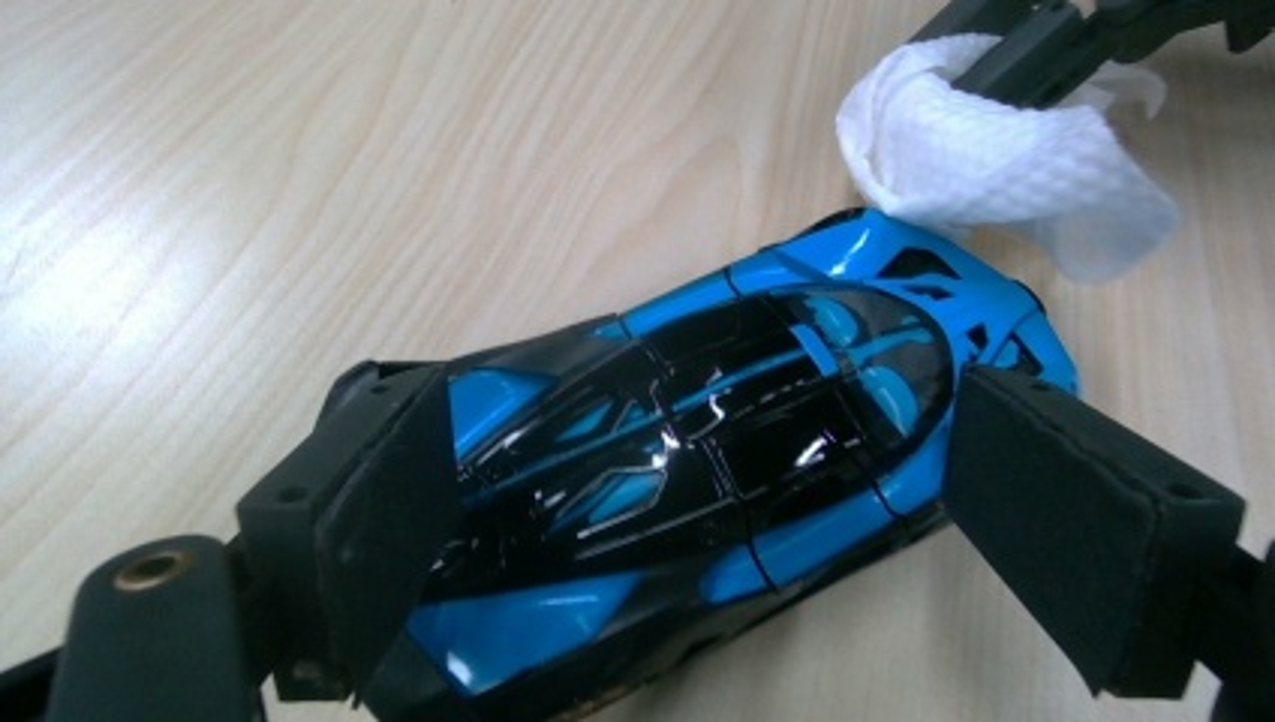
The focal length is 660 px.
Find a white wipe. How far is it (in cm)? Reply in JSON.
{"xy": [963, 160], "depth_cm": 13.6}
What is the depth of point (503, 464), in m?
0.112
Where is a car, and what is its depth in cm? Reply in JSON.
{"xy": [702, 440], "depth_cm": 10.8}
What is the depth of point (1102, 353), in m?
0.155
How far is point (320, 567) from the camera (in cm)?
6.1
